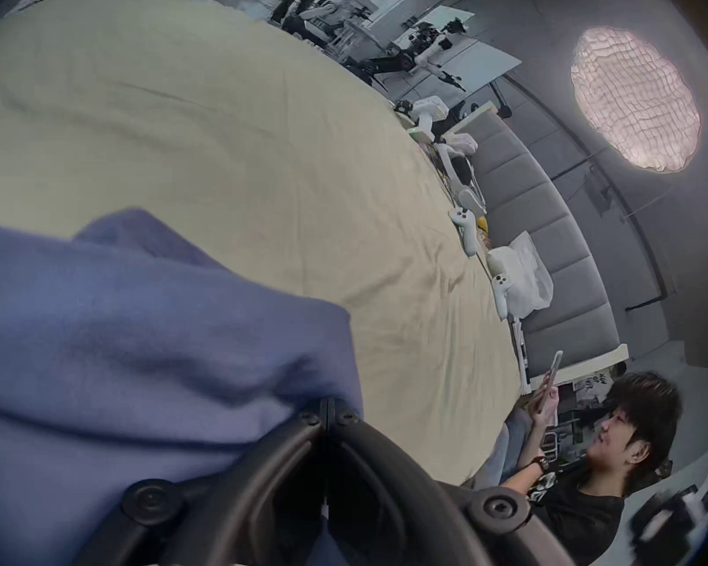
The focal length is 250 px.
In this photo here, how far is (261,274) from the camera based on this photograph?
14.2 centimetres

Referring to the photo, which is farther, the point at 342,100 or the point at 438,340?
the point at 342,100

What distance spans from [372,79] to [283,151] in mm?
2567

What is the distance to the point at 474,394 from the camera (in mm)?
300

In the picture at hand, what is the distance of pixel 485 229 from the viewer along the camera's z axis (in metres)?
0.829

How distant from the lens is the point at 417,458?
0.176 m

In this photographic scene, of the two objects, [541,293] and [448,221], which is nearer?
[448,221]

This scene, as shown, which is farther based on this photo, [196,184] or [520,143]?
[520,143]

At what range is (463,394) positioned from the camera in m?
0.276

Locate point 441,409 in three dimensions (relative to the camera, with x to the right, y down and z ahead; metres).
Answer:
(0.093, 0.129, 0.228)

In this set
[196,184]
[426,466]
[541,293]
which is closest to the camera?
[196,184]

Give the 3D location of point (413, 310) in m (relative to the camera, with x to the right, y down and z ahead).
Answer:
(0.062, 0.028, 0.256)

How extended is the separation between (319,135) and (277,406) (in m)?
0.294

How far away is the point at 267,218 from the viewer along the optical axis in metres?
0.162

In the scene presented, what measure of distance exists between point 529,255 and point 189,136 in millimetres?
902

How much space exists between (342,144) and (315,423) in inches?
12.94

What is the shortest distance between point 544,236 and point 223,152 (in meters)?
0.945

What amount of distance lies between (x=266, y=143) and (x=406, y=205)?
0.785 ft

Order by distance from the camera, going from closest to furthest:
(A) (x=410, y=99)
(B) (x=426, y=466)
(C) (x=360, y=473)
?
(C) (x=360, y=473) < (B) (x=426, y=466) < (A) (x=410, y=99)

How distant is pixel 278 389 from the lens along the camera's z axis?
102mm

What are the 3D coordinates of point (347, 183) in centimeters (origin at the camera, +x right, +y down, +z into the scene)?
(-0.5, -11.1, 26.6)

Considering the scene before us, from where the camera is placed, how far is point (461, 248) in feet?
1.709

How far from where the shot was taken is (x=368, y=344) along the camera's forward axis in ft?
0.611
